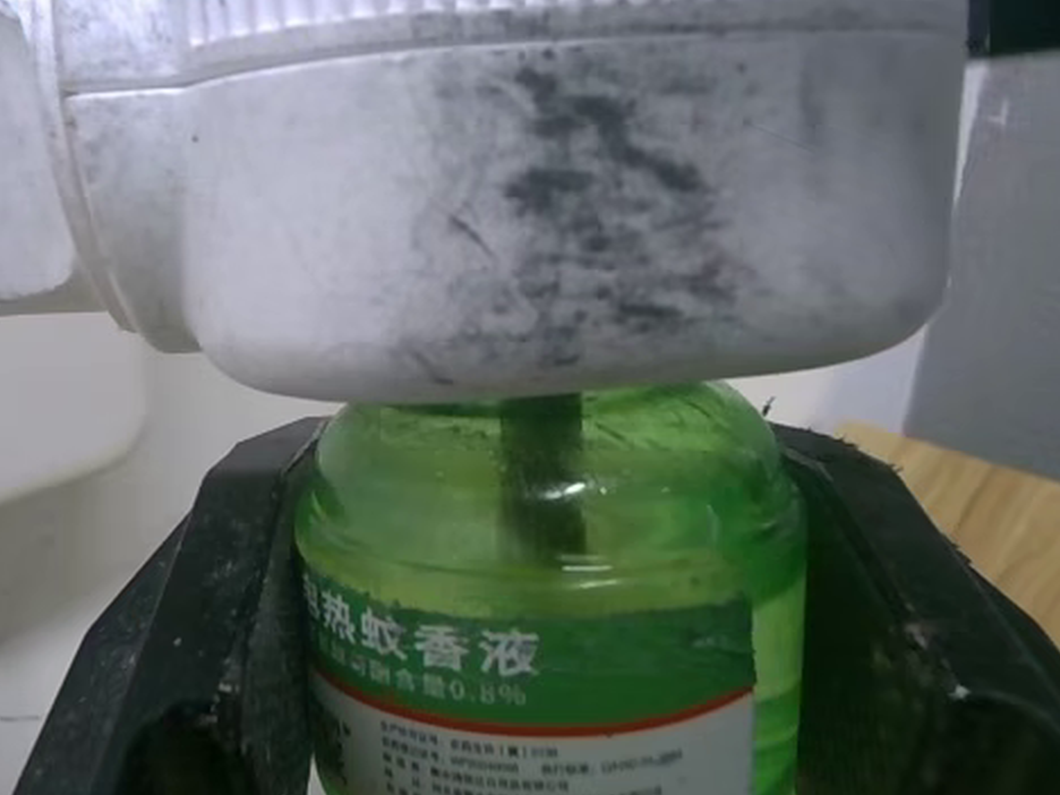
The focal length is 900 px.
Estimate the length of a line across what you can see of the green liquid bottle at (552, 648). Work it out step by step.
Real span ≈ 3.8 cm
Endpoints: (310, 664), (803, 632)
Span in pixels = √((803 - 310)² + (664 - 632)²) = 494 px
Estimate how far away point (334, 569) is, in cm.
6.7
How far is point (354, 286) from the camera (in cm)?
5.3
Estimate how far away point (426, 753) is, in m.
0.06
